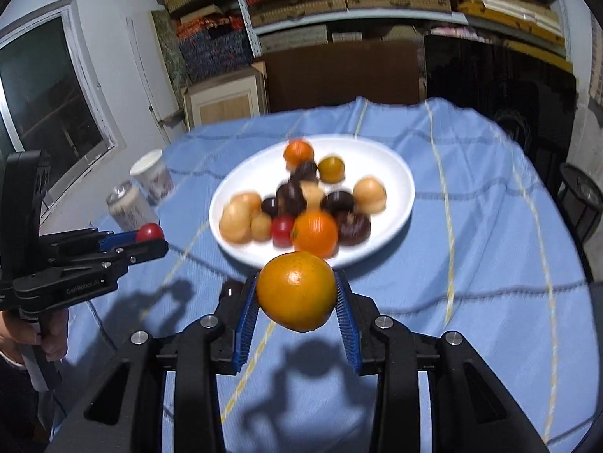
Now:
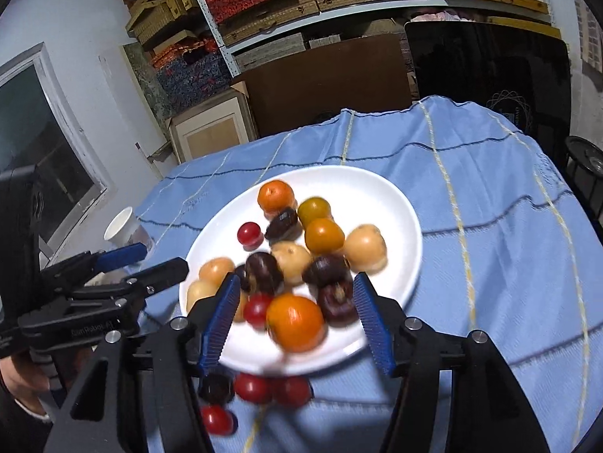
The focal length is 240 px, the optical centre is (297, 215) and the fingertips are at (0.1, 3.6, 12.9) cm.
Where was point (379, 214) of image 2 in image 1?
[382, 176]
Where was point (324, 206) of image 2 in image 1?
[340, 164]
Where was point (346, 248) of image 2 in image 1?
[355, 192]
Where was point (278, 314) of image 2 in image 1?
[304, 223]
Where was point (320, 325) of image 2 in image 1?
[335, 238]
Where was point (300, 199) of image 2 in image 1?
[319, 157]
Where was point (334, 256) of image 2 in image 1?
[347, 193]
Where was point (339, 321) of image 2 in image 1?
[348, 241]
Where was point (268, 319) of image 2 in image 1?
[294, 228]
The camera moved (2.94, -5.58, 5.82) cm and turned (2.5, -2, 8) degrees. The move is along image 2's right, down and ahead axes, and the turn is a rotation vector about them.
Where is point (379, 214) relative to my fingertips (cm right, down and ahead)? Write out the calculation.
In image 1: (382, 176)
Lens distortion: too large to triangulate
Depth ≈ 24.6 cm
Right of the camera ≈ 8.8 cm
Down from the camera ≈ -0.1 cm
Offset = (right, down, depth) − fingertips = (8.8, -0.1, 24.6) − (0.1, 3.6, 12.9) = (8.7, -3.7, 11.7) cm
Between the fingers? no
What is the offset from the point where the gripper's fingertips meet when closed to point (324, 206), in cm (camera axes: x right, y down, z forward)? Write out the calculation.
In image 1: (340, 164)
Lens distortion: too large to triangulate
Depth ≈ 25.2 cm
Right of the camera = (x − centre x) × depth / focal length = (324 − 297) × 25.2 / 240 = 2.8 cm
Down from the camera = (y − centre y) × depth / focal length = (206 − 215) × 25.2 / 240 = -0.9 cm
Offset = (right, down, depth) − fingertips = (2.8, -0.9, 25.2) − (0.1, 3.6, 12.9) = (2.7, -4.5, 12.3) cm
Between the fingers? no
